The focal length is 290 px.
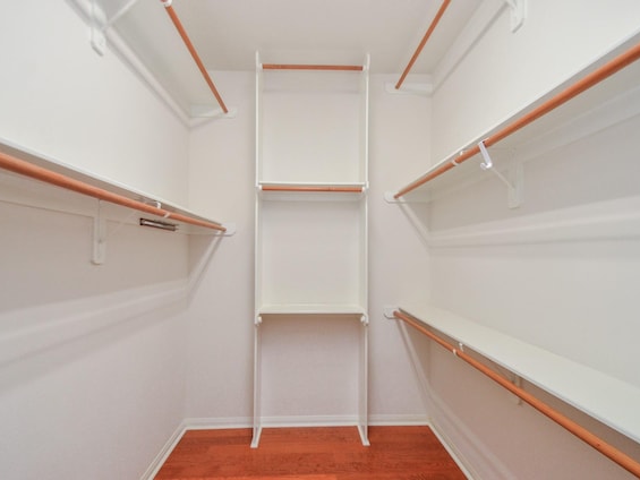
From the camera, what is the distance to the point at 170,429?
174cm

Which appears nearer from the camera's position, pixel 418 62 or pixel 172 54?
pixel 172 54

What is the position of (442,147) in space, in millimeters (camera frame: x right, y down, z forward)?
(810, -613, 1915)

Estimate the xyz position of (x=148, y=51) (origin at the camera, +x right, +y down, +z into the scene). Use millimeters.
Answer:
(-847, -934, 1414)

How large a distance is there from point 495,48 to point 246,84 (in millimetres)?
1515

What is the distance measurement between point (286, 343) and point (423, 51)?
212cm

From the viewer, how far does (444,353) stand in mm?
1835

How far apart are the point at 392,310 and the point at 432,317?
17.5 inches

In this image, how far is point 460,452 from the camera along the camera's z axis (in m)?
1.63

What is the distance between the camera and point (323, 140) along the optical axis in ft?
6.71

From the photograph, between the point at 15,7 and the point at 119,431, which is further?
the point at 119,431

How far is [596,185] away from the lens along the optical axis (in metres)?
0.88

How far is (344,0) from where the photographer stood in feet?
4.85

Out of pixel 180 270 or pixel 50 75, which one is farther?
pixel 180 270

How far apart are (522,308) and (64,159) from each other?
1771 mm

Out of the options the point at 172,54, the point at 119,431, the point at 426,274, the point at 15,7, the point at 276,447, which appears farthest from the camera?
the point at 426,274

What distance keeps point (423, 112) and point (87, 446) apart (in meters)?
2.54

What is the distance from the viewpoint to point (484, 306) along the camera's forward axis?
4.59ft

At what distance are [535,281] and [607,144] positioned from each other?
50cm

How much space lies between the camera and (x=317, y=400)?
1997 millimetres

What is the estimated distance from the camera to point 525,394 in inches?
34.9

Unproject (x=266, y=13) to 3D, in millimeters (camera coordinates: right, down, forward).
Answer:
(-288, -1226, 1548)

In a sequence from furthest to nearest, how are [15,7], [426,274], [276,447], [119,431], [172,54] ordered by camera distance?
[426,274], [276,447], [172,54], [119,431], [15,7]
